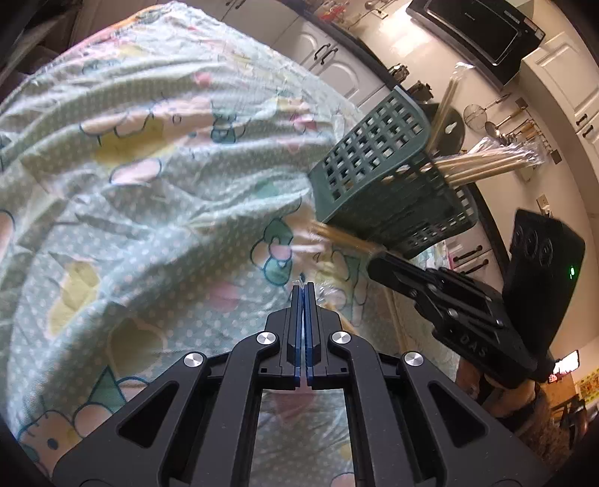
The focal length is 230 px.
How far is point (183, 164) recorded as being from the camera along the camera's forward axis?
12.9 centimetres

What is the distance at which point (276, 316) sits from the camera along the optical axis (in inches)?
3.77

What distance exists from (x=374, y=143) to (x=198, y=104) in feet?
0.496

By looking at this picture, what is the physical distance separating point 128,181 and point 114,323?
76mm

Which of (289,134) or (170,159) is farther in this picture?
(289,134)

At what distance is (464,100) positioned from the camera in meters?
0.928

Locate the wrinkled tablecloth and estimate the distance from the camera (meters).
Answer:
(150,225), 0.100 meters

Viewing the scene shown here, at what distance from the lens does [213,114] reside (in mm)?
166

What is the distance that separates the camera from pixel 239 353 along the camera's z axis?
7.0cm

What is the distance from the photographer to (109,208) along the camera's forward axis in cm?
8.7

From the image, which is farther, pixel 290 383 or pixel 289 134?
pixel 289 134

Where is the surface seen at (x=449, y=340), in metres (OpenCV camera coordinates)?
(0.086, 0.058, 0.101)

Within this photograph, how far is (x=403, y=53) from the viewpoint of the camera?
108.6 cm

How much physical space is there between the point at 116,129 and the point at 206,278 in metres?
0.113

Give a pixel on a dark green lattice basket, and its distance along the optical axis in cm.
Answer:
(374, 169), 16.0 cm

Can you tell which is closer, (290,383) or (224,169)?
(290,383)

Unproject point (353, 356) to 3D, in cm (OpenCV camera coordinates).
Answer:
(1.8, 3.9, 6.8)

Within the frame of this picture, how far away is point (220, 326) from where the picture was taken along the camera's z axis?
10.4 cm

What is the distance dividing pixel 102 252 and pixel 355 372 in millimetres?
115
